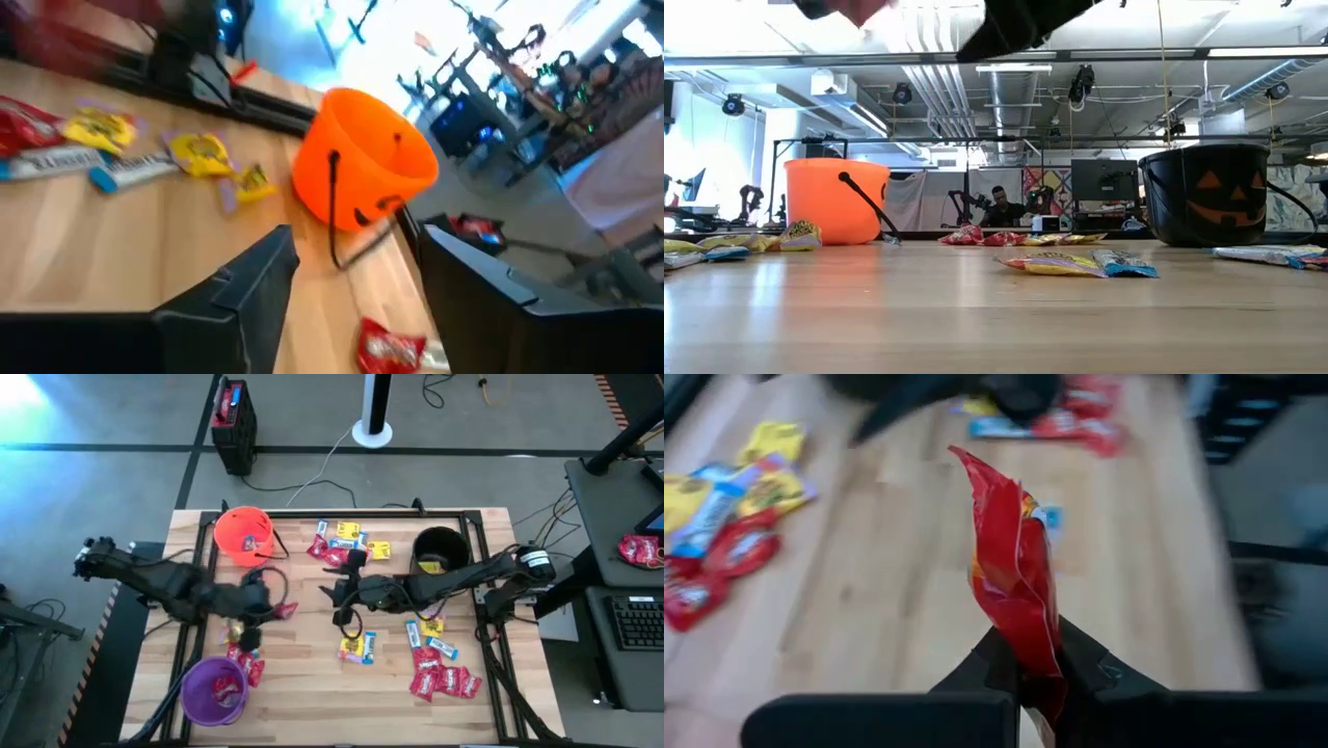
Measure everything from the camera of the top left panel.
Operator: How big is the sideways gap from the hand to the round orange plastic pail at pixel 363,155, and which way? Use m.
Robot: right: 0.024
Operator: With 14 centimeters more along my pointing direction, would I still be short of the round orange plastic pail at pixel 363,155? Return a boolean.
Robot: True
